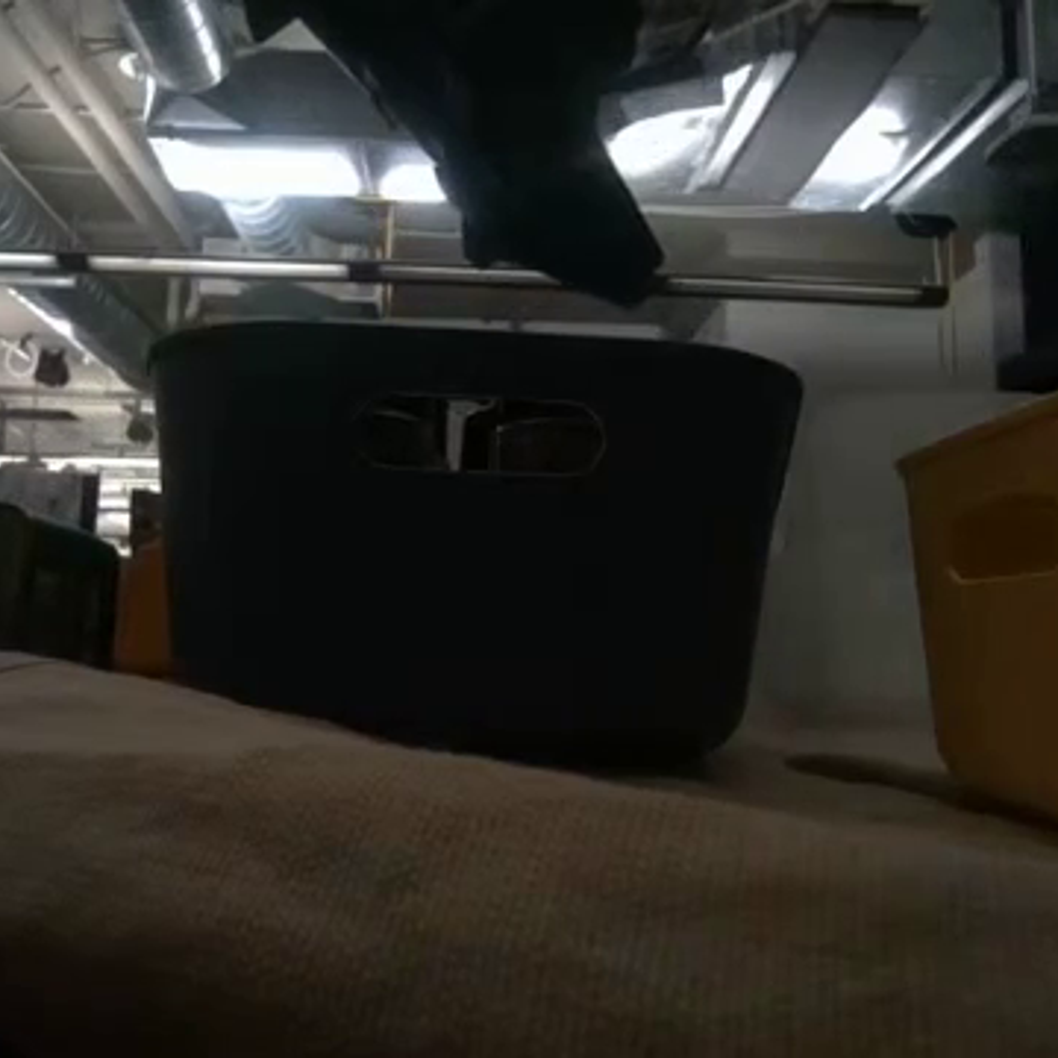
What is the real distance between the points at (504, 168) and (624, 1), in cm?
9.7
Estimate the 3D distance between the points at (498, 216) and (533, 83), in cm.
8.7
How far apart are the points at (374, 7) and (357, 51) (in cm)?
2.0
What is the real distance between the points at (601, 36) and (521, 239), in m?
0.090
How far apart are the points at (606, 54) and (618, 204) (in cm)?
9.4
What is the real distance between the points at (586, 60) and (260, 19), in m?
0.145
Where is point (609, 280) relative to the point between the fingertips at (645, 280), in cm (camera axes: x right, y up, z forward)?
-1.2, 0.5, 1.9
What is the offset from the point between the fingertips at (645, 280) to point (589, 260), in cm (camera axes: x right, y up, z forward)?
-2.1, 1.5, 2.2
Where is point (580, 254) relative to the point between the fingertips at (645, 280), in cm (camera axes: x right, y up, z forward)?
-2.5, 1.8, 2.4
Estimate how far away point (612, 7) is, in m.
0.396
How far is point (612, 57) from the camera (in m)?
0.434
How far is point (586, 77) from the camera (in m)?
0.363
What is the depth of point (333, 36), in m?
0.415
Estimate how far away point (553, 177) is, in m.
0.383
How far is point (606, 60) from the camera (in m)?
0.434
